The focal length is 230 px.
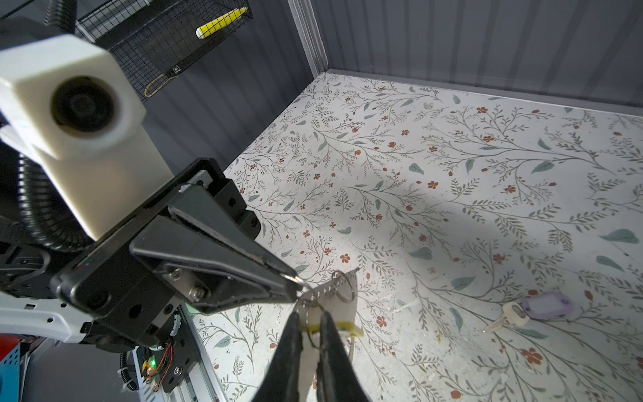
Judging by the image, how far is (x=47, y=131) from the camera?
7.7 centimetres

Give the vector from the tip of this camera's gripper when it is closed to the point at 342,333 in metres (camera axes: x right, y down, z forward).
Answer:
(0.014, 0.009, 0.011)

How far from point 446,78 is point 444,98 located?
0.282 feet

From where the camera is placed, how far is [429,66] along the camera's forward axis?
55.7cm

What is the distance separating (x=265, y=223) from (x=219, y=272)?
1.312 ft

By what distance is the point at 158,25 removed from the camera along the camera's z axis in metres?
0.486

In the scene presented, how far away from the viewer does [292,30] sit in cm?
70.5

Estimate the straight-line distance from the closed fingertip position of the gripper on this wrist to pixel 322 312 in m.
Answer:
0.006

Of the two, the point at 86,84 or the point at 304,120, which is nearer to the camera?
the point at 86,84

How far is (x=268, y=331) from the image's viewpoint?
14.73 inches

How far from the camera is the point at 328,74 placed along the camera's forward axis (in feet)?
2.444

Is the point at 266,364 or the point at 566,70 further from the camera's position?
the point at 566,70

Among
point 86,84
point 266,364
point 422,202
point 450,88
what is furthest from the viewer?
point 450,88

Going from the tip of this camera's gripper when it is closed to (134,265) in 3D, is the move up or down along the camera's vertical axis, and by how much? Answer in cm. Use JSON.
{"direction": "up", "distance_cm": 1.9}

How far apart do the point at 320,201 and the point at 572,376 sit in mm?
387

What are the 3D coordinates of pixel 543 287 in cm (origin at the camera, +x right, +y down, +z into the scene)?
(29.0, 10.4, 28.0)

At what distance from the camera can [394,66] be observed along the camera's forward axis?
0.626 meters

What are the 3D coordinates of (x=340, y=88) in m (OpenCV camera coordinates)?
(0.088, -0.308, 0.680)

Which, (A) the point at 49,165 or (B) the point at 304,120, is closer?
(A) the point at 49,165

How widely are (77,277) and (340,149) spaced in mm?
496

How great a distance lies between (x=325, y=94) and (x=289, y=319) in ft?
2.273

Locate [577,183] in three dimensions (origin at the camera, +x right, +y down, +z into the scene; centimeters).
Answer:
(38.6, -1.9, 32.6)

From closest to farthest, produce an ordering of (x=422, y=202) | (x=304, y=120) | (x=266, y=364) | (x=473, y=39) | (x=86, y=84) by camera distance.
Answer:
(x=86, y=84)
(x=266, y=364)
(x=422, y=202)
(x=473, y=39)
(x=304, y=120)

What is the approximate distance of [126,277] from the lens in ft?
0.361

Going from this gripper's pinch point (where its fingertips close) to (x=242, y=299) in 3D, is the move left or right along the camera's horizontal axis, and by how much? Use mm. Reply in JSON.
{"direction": "left", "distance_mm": 39}

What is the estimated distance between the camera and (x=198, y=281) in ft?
0.440

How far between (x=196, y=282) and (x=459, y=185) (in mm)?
417
